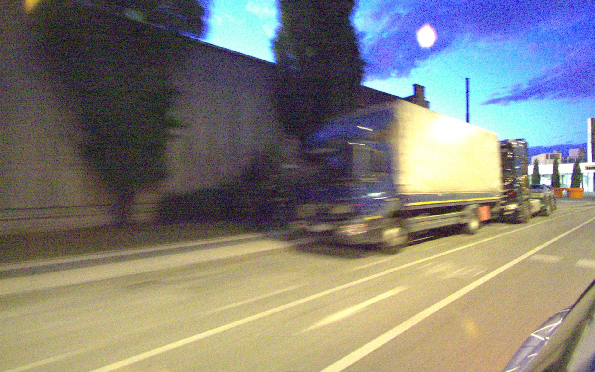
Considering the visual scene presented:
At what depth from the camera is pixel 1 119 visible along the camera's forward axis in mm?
9943

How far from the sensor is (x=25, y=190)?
10303 mm

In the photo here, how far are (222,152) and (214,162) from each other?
0.64 m

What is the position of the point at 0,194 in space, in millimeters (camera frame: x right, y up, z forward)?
(-9421, -379, 9896)

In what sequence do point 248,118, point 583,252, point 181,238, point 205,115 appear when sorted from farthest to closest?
point 248,118, point 205,115, point 181,238, point 583,252

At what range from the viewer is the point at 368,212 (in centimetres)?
668

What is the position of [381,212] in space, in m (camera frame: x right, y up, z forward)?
(1.99, -0.66, 6.94)

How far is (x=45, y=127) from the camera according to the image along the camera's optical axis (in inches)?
419

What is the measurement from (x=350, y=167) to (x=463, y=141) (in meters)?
4.05

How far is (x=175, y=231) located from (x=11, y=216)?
5294 millimetres

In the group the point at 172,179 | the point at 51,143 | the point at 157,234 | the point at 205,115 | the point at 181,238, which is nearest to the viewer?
the point at 181,238

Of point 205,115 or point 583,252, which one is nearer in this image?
point 583,252

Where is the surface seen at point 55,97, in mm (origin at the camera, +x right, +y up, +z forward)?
(-8395, 2866, 10833)

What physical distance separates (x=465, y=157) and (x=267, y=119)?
998 cm

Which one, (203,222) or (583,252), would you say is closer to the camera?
(583,252)

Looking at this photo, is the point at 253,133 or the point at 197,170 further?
the point at 253,133

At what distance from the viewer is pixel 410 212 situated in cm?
912

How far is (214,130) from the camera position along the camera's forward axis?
1467cm

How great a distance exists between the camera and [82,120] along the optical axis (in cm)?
1027

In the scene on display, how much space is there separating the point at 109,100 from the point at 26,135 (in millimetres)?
3193

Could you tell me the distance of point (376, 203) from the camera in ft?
22.6

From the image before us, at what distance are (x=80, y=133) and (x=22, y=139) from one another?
64.1 inches

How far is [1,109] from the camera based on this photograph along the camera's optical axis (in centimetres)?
995
